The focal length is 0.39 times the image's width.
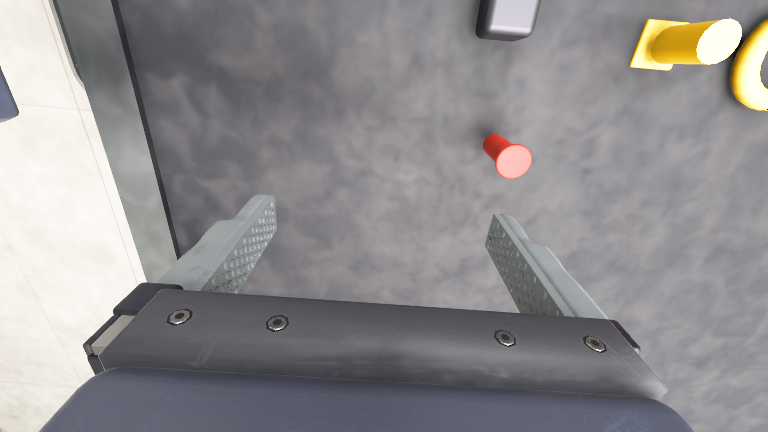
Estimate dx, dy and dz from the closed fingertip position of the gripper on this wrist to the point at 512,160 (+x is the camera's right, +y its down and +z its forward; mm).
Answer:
(129, -59, 152)

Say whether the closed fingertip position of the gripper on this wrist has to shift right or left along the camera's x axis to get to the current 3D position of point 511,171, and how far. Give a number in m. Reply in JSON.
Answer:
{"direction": "right", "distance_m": 0.130}

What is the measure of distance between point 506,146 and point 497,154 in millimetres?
19

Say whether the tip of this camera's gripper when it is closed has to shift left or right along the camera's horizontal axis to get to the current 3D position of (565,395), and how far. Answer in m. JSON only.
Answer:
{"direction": "right", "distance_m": 0.034}

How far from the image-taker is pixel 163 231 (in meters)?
0.467

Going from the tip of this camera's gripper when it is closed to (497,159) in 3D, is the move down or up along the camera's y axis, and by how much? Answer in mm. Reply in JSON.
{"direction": "up", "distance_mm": 60}

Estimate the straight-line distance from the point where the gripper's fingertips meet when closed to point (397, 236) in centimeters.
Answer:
30.7

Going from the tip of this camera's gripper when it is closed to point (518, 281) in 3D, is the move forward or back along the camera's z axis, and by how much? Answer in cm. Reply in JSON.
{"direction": "back", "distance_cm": 3.6}

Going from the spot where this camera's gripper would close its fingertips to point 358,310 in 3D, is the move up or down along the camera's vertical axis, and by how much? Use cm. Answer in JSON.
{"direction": "down", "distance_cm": 1.9}

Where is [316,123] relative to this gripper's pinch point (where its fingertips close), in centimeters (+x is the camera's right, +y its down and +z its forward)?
(-8.6, -12.0, 23.5)

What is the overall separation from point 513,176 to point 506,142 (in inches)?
1.62

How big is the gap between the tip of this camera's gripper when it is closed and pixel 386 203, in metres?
0.282

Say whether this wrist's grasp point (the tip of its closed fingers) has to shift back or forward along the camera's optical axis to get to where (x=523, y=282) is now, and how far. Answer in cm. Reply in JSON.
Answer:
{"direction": "back", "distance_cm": 4.0}

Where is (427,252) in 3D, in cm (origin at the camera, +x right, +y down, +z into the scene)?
(6.6, 5.6, 48.0)

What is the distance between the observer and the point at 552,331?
7.3cm

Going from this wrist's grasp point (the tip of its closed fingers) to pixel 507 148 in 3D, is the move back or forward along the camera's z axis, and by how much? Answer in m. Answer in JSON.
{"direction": "forward", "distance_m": 0.147}

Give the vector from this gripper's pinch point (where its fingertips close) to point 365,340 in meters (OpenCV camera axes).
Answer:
(-0.004, 0.024, -0.098)

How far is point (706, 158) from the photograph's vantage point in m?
0.402

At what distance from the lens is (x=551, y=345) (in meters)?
0.070

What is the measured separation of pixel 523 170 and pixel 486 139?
74 mm
